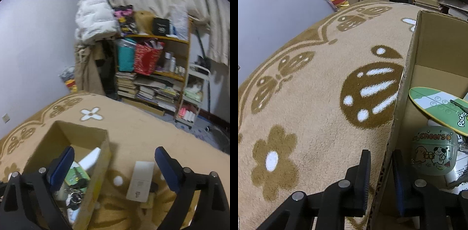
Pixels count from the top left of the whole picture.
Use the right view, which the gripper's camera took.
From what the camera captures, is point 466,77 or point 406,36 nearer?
point 466,77

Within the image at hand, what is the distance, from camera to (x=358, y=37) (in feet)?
1.011

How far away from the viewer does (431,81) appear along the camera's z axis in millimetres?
210

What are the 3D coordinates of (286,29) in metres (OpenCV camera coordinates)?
(-0.515, -0.612, 0.916)

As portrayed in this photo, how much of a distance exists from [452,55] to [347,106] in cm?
17.8

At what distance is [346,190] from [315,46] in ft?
1.109

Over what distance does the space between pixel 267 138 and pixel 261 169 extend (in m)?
0.056

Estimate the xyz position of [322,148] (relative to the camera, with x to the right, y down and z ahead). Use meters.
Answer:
(-0.044, 0.045, 0.205)

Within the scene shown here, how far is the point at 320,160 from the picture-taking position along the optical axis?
19.8 cm

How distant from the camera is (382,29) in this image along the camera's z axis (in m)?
0.306

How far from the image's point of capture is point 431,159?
138 millimetres

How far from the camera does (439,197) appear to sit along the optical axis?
57 mm

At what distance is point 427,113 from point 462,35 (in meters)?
0.119

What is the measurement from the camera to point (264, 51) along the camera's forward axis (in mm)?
913

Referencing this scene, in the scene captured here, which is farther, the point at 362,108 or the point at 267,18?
the point at 267,18

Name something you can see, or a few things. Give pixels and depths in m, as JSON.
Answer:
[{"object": "cardboard box", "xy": [456, 48], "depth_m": 0.163}, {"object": "beige rug", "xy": [296, 107], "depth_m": 0.249}, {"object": "green oval card", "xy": [444, 108], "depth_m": 0.165}]

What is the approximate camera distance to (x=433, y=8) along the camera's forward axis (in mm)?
713

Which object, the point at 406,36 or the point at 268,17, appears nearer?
the point at 406,36
